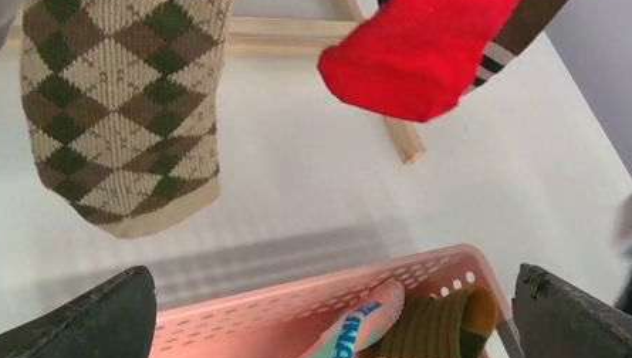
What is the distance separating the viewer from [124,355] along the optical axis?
0.13 metres

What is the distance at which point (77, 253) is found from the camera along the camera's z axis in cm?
42.1

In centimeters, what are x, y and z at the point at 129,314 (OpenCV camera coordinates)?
(-4.0, 2.9, 13.1)

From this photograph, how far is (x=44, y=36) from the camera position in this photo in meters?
0.21

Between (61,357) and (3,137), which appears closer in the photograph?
(61,357)

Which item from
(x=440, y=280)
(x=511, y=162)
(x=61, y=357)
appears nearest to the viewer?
(x=61, y=357)

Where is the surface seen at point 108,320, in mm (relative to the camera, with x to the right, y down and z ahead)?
(-40, 28, 119)

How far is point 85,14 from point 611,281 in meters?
0.62

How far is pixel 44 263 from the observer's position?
409 mm

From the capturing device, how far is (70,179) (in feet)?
0.84

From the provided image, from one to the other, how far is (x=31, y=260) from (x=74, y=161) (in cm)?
19.2

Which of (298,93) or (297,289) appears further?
(298,93)

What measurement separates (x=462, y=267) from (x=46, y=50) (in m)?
0.35

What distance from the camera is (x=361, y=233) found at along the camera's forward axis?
0.54 meters

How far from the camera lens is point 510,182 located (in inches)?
25.84

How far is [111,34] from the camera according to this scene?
210 mm

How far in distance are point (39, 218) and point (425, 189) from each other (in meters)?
0.34

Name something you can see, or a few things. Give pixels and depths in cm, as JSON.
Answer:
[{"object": "argyle sock", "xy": [131, 53], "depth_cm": 21.5}]
